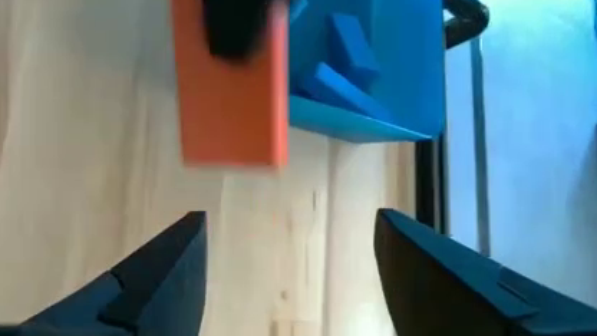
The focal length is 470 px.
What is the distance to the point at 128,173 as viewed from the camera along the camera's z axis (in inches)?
10.81

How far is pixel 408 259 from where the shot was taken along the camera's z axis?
9.1cm

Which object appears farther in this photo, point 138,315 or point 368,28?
point 368,28

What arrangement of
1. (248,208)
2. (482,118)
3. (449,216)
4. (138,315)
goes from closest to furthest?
(138,315), (248,208), (449,216), (482,118)

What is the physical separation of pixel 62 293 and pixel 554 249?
87.88 inches

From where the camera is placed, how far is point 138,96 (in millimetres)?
284

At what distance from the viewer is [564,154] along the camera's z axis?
7.425 feet

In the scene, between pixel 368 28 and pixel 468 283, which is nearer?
pixel 468 283

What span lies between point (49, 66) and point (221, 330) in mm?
193

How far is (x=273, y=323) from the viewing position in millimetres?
321

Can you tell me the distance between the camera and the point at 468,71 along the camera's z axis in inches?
76.25

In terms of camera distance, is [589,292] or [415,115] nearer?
[415,115]

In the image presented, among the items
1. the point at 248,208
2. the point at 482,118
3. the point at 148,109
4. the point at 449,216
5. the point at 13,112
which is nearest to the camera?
the point at 13,112

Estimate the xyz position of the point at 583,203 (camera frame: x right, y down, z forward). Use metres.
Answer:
(1.304, 0.159, 2.288)

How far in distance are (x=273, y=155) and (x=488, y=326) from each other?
98 millimetres

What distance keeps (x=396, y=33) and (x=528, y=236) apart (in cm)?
186.4

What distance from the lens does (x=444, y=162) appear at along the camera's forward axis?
0.418 metres

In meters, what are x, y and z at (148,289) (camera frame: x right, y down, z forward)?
(-0.022, 0.018, 0.067)

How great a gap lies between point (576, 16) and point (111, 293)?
9.769 ft

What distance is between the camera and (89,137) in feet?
0.864

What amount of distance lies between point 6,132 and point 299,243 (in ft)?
0.664

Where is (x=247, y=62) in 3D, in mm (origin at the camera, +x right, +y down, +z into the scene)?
(-16, -33, 142)

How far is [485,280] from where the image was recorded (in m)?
0.075
